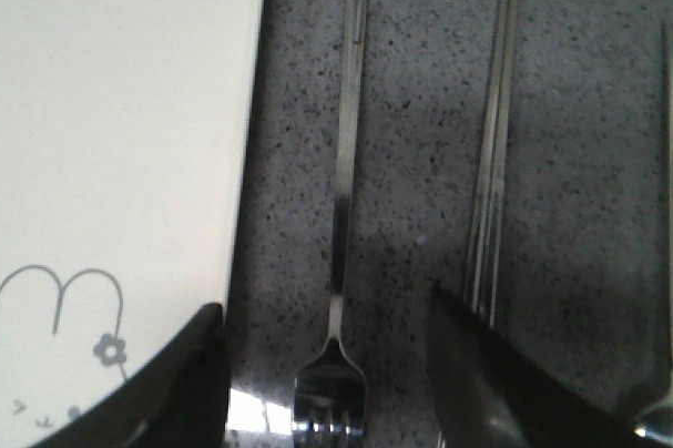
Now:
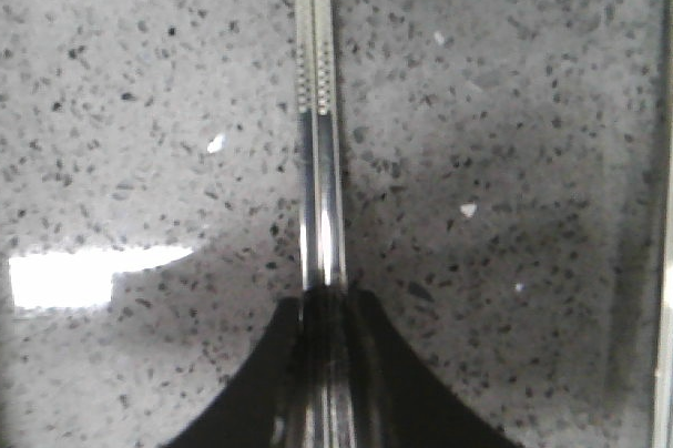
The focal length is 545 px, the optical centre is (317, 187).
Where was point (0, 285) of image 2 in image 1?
[267, 167]
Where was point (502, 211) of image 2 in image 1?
[572, 165]
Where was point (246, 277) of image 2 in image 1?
[413, 184]
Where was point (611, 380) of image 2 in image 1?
[639, 283]
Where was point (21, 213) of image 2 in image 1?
[289, 128]
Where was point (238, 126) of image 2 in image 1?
[420, 97]
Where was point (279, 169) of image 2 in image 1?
[441, 123]
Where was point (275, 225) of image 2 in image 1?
[434, 155]
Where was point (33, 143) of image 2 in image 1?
[304, 91]
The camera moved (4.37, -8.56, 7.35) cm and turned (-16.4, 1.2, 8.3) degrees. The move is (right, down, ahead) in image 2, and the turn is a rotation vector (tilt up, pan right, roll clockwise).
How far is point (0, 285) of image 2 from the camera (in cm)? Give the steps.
Same point in image 1: (267, 167)
Lens distortion: small
With the camera's turn undone = (267, 167) rotated by (16.4, -1.2, -8.3) degrees = (238, 14)
Shift in y = 14 - 285 = -271 px
Pixels from centre = 14 - 187 = -173 px
Depth = (focal length × move down - pixels from centre × move ahead) / shift = (545 × (-8.56) - (-173) × 7.35) / (-271) = (-4665.2 - (-1271.55)) / (-271) = -3393.65 / (-271) = 12.5 cm
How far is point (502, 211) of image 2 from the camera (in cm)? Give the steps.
Same point in image 1: (572, 165)
Lens distortion: small
With the camera's turn undone = (572, 165) rotated by (16.4, -1.2, -8.3) degrees = (556, -35)
Shift in y = -35 - 211 = -246 px
Pixels from centre = -35 - 187 = -222 px
Depth = (focal length × move down - pixels from centre × move ahead) / shift = (545 × (-8.56) - (-222) × 7.35) / (-246) = (-4665.2 - (-1631.7)) / (-246) = -3033.5 / (-246) = 12.3 cm
